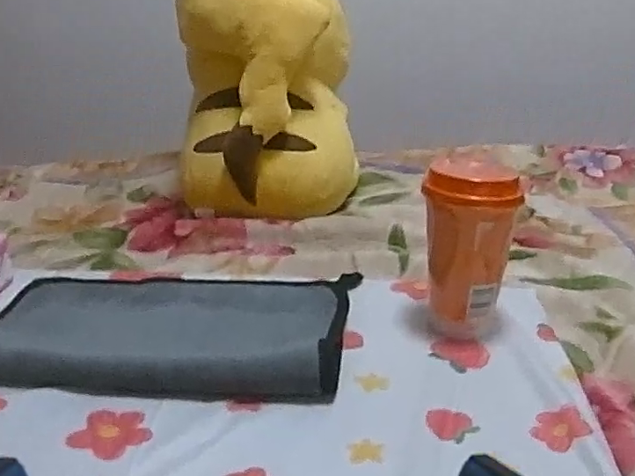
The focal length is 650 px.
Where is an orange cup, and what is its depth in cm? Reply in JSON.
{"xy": [475, 198], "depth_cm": 45.5}
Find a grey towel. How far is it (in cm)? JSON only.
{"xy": [99, 337], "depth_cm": 50.7}
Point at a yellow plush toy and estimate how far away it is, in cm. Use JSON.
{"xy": [266, 35], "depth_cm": 72.7}
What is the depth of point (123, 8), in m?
1.709
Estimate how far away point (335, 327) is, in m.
0.518
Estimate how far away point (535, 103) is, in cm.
166.5
